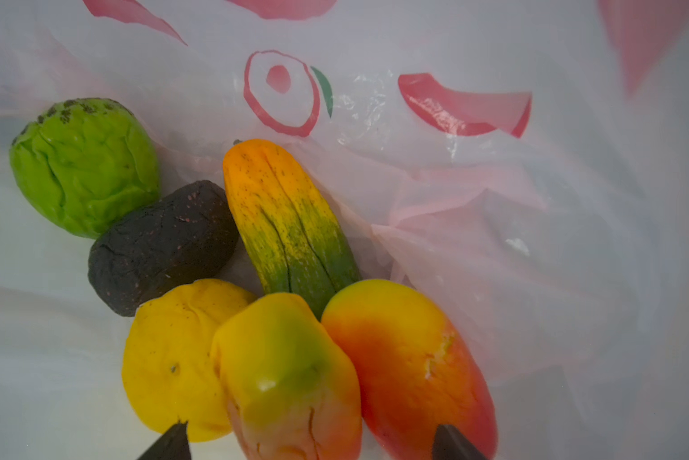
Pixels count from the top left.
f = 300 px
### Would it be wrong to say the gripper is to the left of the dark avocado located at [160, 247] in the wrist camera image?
yes

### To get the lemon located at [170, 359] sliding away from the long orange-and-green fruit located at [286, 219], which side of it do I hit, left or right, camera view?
right

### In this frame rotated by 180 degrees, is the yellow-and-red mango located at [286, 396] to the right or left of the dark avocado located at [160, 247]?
left

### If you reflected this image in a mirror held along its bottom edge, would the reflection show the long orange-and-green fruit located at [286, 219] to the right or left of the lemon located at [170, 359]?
right

